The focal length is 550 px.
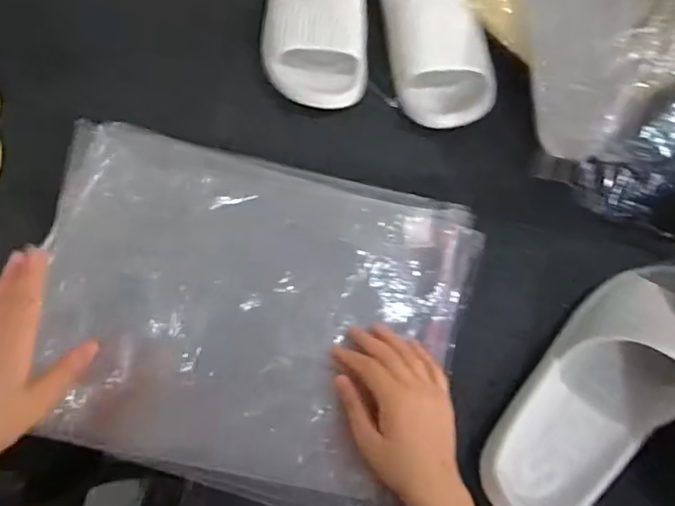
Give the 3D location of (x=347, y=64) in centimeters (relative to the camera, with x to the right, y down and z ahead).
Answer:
(1.2, -21.0, 61.6)

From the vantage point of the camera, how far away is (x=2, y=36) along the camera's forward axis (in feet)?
2.606

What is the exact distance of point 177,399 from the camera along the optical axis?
473mm

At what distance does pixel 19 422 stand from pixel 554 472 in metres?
0.416

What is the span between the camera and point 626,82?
1.571 ft

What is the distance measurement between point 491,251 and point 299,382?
23.6 centimetres

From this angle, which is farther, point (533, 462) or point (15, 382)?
point (533, 462)

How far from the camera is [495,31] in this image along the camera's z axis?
24.97 inches

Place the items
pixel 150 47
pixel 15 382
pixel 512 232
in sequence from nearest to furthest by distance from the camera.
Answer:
pixel 15 382 < pixel 512 232 < pixel 150 47

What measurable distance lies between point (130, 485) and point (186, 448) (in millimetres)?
852

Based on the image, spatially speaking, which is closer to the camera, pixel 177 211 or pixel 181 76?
pixel 177 211

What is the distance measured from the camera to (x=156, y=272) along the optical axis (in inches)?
20.16

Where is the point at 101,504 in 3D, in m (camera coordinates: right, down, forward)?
(-0.497, 0.530, 1.148)

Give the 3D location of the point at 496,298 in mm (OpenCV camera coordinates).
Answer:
(158, 46, 539)

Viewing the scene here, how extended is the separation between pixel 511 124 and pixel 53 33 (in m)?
0.683

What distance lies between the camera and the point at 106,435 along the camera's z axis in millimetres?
463

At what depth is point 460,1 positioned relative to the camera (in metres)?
0.644

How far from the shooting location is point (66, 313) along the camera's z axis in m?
0.509

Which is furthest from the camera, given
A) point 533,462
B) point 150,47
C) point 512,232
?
point 150,47

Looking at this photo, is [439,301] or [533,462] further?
[439,301]

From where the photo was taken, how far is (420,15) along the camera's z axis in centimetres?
62.6

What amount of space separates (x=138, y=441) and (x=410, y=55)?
480mm

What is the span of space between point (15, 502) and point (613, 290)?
1.742 ft
